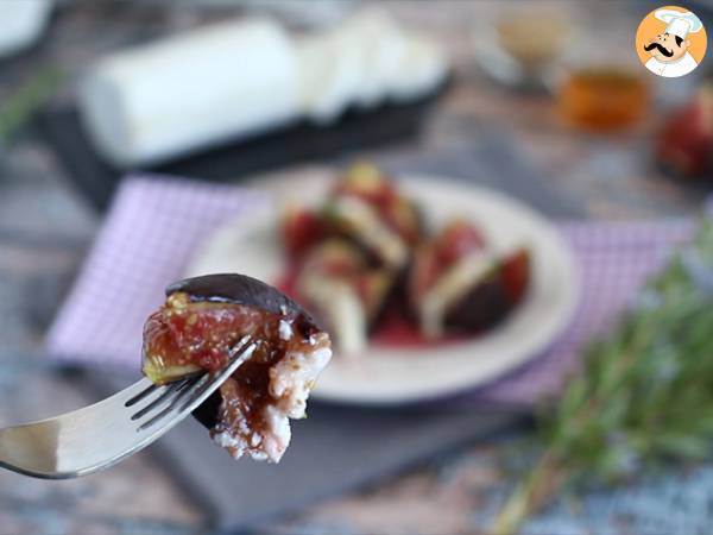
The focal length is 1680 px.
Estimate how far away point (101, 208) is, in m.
0.96
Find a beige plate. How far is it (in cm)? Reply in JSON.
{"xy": [418, 364], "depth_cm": 80.3}
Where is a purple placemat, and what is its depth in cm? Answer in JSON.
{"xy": [200, 209], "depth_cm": 94.7}
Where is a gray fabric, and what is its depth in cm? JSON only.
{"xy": [354, 429], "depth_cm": 79.0}
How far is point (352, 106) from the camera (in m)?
1.07
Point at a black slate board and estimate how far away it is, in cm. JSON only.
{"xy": [240, 150], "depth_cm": 103.7}
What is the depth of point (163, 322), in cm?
49.6
